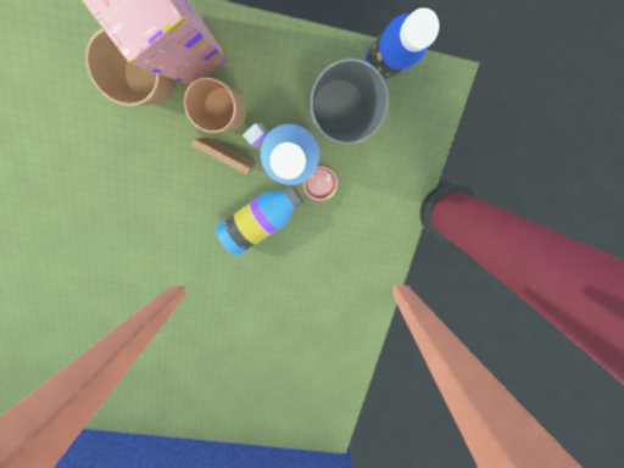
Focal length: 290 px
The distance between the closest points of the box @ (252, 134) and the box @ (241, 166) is 3 cm.
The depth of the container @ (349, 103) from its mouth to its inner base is 9 cm.
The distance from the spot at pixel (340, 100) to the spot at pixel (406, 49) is 13 cm.
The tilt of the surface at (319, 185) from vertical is 90 degrees.
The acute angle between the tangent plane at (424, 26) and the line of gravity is 90 degrees.
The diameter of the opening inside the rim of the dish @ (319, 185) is 5 cm.
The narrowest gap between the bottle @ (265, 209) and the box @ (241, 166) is 4 cm.
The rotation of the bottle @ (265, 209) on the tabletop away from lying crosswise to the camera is 34 degrees.
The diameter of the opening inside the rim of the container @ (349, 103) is 8 cm.
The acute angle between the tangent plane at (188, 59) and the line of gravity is 0 degrees.
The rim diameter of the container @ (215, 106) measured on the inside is 5 cm.
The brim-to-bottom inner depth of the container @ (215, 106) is 7 cm.
